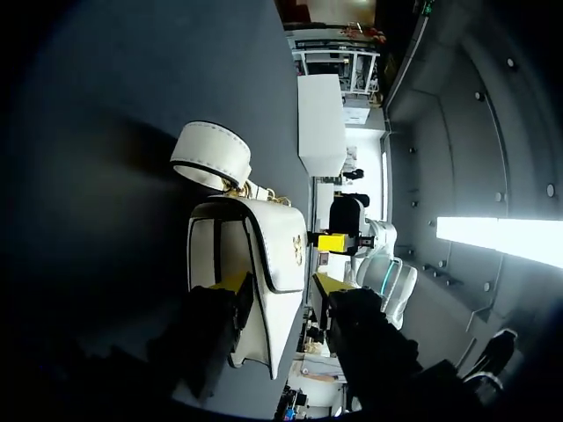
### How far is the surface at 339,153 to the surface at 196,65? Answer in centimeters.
roughly 49.5 cm

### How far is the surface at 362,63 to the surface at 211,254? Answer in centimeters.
roughly 428.2 cm

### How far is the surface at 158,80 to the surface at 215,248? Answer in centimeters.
roughly 12.0 cm

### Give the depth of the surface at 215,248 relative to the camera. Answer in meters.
roughly 0.123 m

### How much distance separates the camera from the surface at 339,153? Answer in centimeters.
roughly 52.8 cm

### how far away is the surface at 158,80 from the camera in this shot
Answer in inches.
roughly 2.9 in

